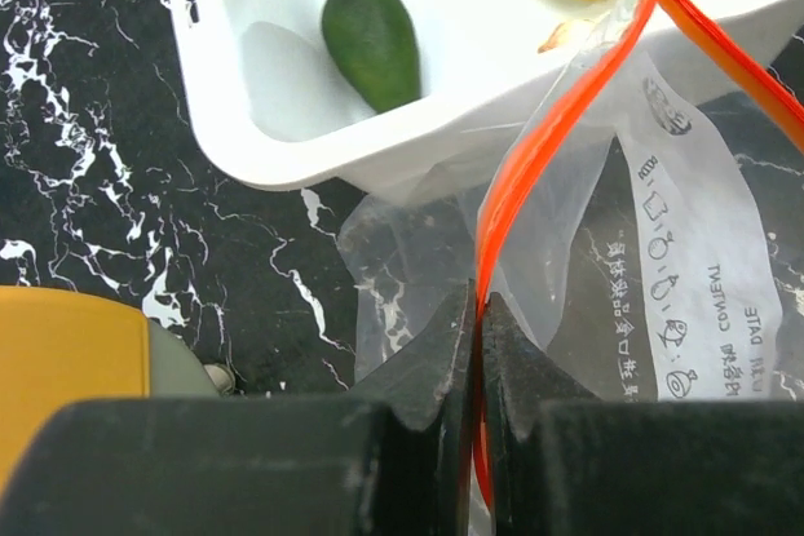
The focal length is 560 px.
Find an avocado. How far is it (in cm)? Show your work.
Pixel: (369, 32)
Edge pixels: (332, 59), (413, 27)
Apparent size = √((413 - 332)² + (59 - 27)²) = 87 px
True size ≈ 5.5 cm
Depth = focal length · true size / apparent size = 560 · 5.5 / 87 = 35.4 cm
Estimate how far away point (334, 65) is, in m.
0.365
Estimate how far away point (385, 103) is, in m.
0.347
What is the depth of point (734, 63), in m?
0.144
